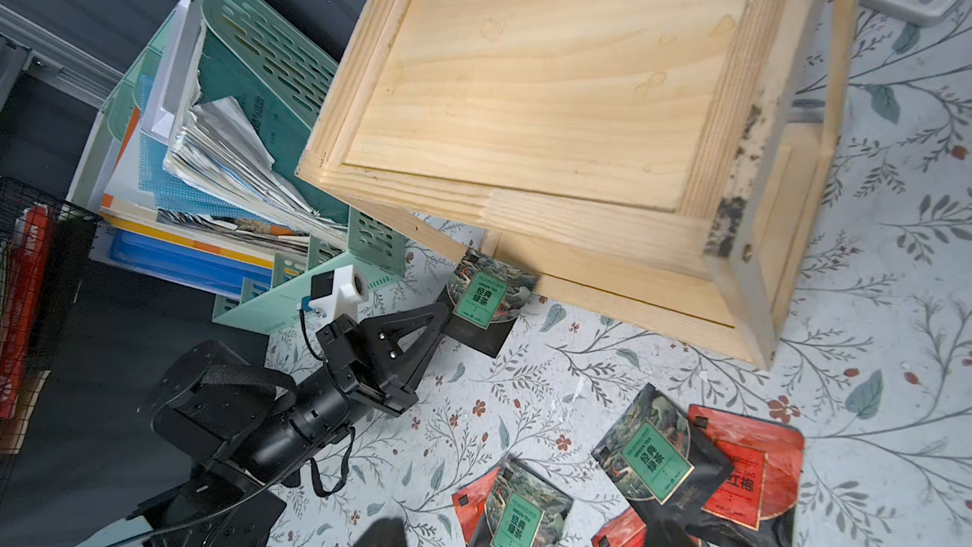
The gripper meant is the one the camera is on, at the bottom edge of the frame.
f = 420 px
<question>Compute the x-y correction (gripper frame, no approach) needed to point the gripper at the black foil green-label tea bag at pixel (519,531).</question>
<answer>Shift 1.1 cm to the left and 26.1 cm down.</answer>
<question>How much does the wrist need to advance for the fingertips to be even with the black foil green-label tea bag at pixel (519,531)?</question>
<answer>About 19.5 cm along the axis.</answer>
